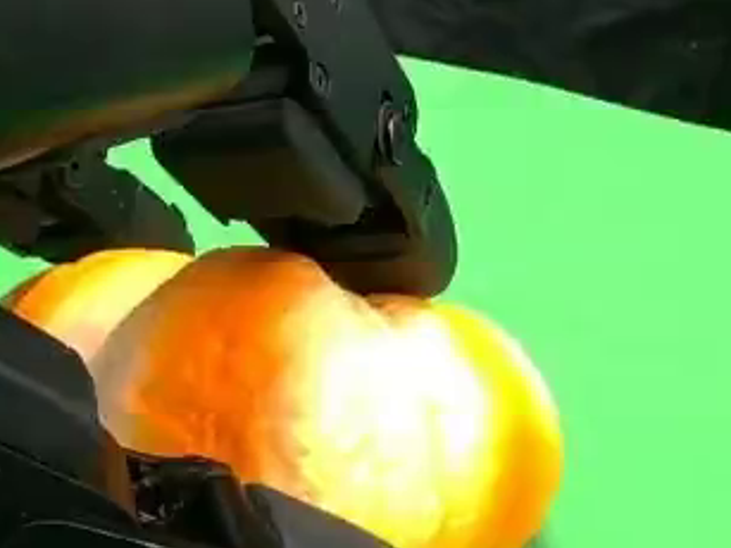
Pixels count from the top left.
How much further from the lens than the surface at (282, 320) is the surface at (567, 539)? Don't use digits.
Five centimetres.
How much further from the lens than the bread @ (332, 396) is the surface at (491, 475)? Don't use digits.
Two centimetres.
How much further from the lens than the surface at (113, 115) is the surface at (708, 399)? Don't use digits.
Sixteen centimetres.
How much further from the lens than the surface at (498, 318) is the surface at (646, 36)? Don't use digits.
Fifty-six centimetres.
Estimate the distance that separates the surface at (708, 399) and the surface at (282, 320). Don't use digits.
Fifteen centimetres.
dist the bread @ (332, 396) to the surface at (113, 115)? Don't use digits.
Six centimetres.
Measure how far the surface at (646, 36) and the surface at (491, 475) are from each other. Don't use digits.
Seventy-five centimetres.
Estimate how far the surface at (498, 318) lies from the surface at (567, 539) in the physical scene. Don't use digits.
Nine centimetres.
